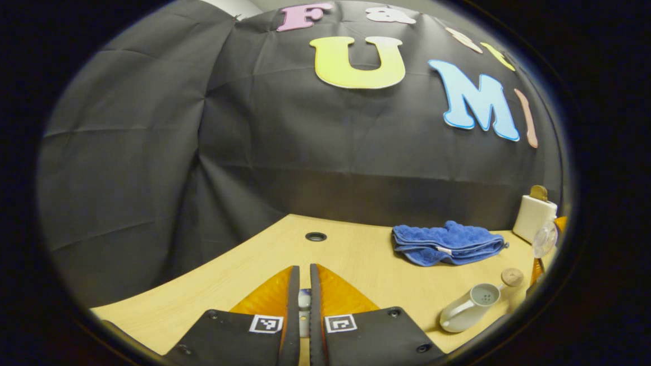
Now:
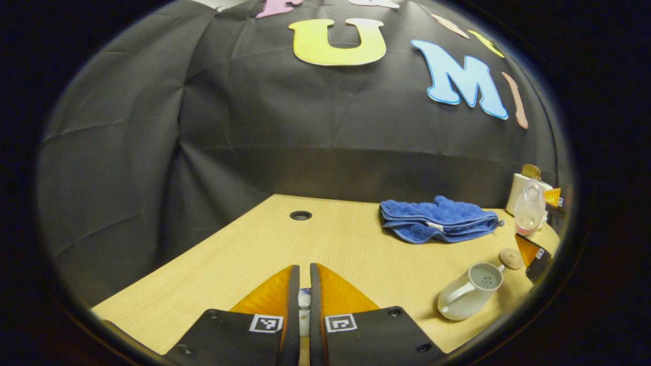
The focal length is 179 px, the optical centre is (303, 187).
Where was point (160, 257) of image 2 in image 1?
[170, 264]
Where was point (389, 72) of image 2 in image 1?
[407, 95]
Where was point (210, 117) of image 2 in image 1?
[231, 133]
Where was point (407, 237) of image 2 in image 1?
[417, 260]
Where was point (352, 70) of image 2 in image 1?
[372, 93]
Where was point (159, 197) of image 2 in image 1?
[174, 207]
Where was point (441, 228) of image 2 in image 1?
[450, 252]
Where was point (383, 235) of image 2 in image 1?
[394, 258]
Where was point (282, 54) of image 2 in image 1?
[304, 73]
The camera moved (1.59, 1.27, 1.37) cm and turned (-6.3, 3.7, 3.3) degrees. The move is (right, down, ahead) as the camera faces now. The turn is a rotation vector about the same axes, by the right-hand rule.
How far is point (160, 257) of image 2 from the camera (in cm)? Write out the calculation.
Match in image 1: (170, 264)
Lens distortion: too large to triangulate
Depth by eye ≈ 49.2 cm
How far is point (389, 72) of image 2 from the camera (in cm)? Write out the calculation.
Match in image 1: (407, 95)
Lens distortion: too large to triangulate
Depth by eye ≈ 39.4 cm
